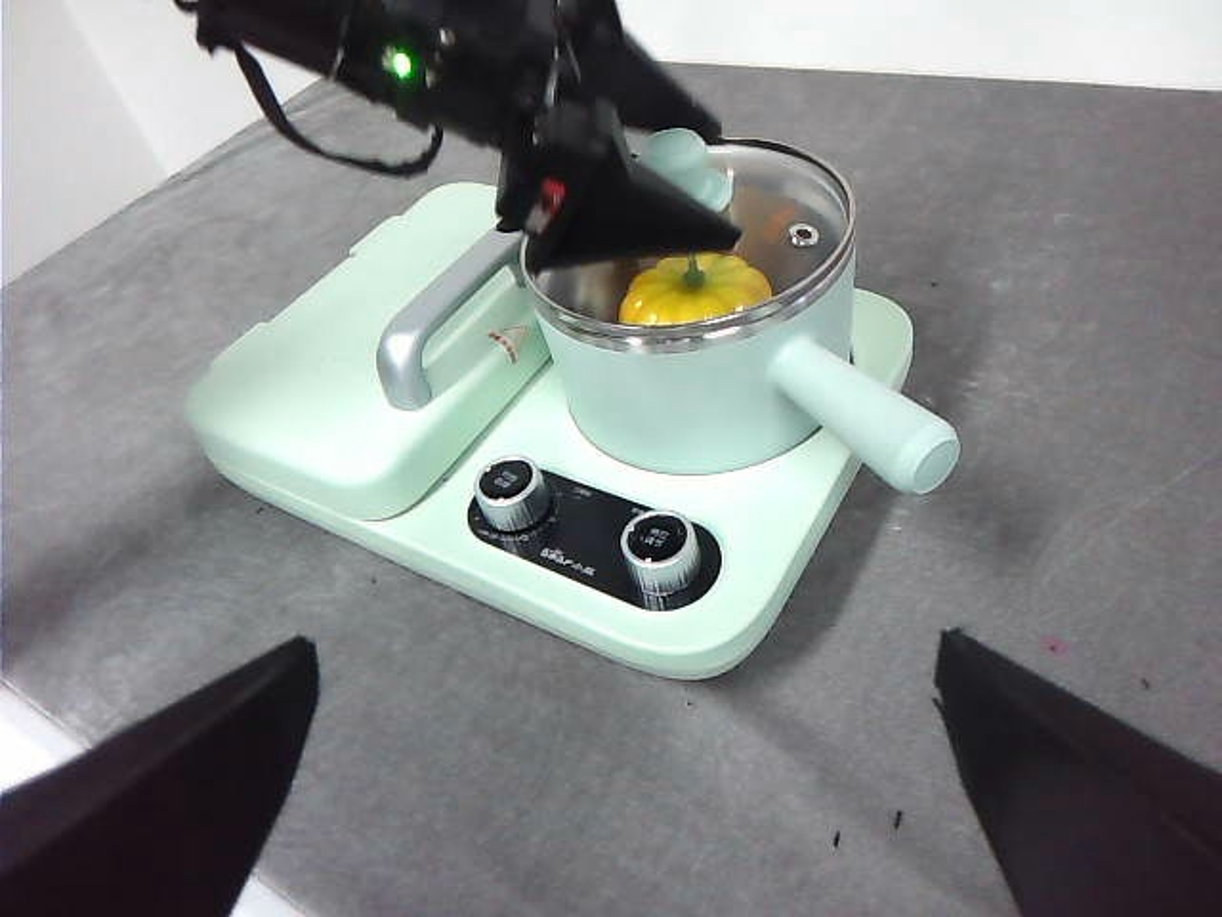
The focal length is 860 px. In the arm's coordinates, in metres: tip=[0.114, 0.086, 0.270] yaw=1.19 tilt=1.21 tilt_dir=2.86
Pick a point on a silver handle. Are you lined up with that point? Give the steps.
Silver handle: pixel (401, 348)
Spot straight below the gripper: below the image
Offset right in the image ≈ -0.144 m
Offset up in the image ≈ 0.279 m
Image right, in the arm's axes = (cos(yaw), sin(yaw)) = (cos(1.19), sin(1.19)) = (0.372, 0.928)
Image up, in the arm's axes = (-sin(yaw), cos(yaw)) = (-0.928, 0.372)
Move = offset right × image right + offset up × image up = -0.144 × (0.372, 0.928) + 0.279 × (-0.928, 0.372) = (-0.312, -0.030) m
Target = tip + move = (0.114, 0.086) + (-0.312, -0.030) = (-0.198, 0.056) m
Distance to move = √((-0.312)² + (-0.030)²) = 0.313 m
Lined up (within 0.02 m)? 0.313 ≥ 0.02, so no
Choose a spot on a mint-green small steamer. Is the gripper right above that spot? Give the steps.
Mint-green small steamer: pixel (363, 409)
Spot straight below the gripper: below the image
Offset right in the image ≈ -0.177 m
Offset up in the image ≈ 0.275 m
Image right, in the arm's axes = (cos(yaw), sin(yaw)) = (cos(1.19), sin(1.19)) = (0.372, 0.928)
Image up, in the arm's axes = (-sin(yaw), cos(yaw)) = (-0.928, 0.372)
Move = offset right × image right + offset up × image up = -0.177 × (0.372, 0.928) + 0.275 × (-0.928, 0.372) = (-0.321, -0.062) m
Target = tip + move = (0.114, 0.086) + (-0.321, -0.062) = (-0.207, 0.024) m
Distance to move = √((-0.321)² + (-0.062)²) = 0.327 m
Lined up (within 0.02 m)? 0.327 ≥ 0.02, so no
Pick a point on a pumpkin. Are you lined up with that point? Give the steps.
Pumpkin: pixel (707, 285)
Spot straight below the gripper: below the image
Offset right in the image ≈ 0.009 m
Offset up in the image ≈ 0.293 m
Image right, in the arm's axes = (cos(yaw), sin(yaw)) = (cos(1.19), sin(1.19)) = (0.372, 0.928)
Image up, in the arm's axes = (-sin(yaw), cos(yaw)) = (-0.928, 0.372)
Move = offset right × image right + offset up × image up = 0.009 × (0.372, 0.928) + 0.293 × (-0.928, 0.372) = (-0.269, 0.117) m
Target = tip + move = (0.114, 0.086) + (-0.269, 0.117) = (-0.155, 0.203) m
Distance to move = √((-0.269)² + 0.117²) = 0.293 m
Lined up (within 0.02 m)? 0.293 ≥ 0.02, so no
